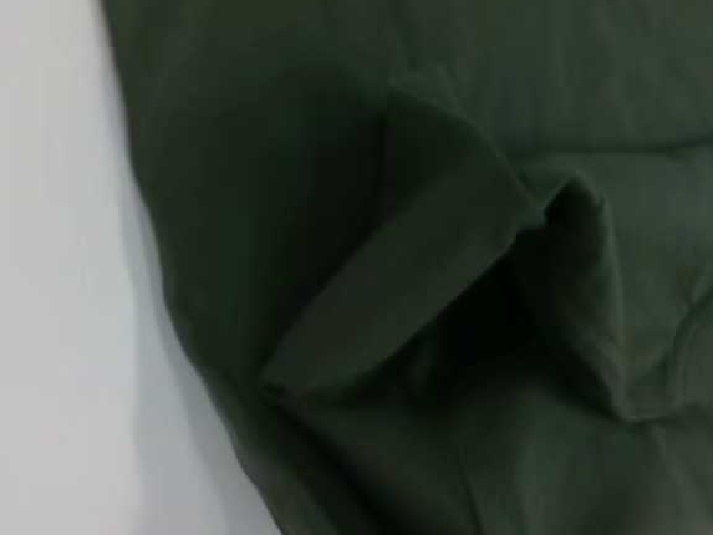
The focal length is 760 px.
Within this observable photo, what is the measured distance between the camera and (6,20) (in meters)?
0.208

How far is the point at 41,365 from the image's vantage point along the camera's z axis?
0.198 metres

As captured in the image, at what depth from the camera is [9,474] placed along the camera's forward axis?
0.189m

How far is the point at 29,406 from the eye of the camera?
194 mm

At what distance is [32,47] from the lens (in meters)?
0.211

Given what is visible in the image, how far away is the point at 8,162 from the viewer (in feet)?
0.663
